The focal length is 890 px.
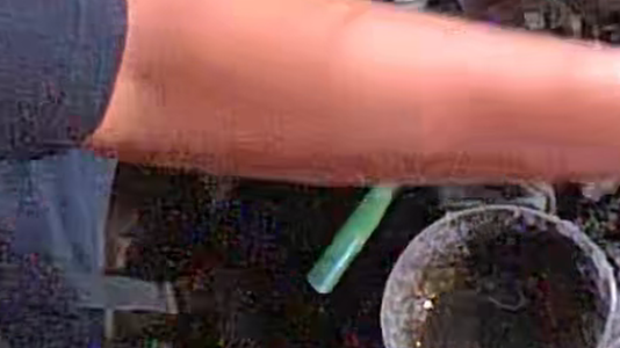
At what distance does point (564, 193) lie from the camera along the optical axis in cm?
50.7

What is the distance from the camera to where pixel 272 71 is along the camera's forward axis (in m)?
0.314

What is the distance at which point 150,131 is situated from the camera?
1.100 ft

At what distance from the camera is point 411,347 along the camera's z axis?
51.9 centimetres

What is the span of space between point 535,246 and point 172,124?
0.840ft

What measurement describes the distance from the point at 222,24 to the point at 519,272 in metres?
0.267

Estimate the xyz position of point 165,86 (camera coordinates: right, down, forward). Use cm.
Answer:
(-5.2, -3.2, 32.2)

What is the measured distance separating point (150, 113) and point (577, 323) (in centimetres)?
28.8

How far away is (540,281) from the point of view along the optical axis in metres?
0.505

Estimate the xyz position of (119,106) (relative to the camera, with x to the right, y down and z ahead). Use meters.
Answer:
(-0.070, -0.025, 0.328)

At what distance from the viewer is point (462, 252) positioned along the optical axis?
51.8 centimetres

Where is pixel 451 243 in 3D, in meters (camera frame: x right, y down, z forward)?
(0.082, 0.040, 0.518)

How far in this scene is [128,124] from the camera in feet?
1.095

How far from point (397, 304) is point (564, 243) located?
0.102 m

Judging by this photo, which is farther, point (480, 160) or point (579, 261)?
point (579, 261)

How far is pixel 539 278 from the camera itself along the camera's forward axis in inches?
19.89

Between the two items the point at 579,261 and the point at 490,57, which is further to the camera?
the point at 579,261

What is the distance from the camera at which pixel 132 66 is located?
32.0 centimetres

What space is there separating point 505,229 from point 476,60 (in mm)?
226

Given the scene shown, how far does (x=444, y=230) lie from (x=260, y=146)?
0.209 meters

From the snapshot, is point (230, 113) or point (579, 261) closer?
point (230, 113)
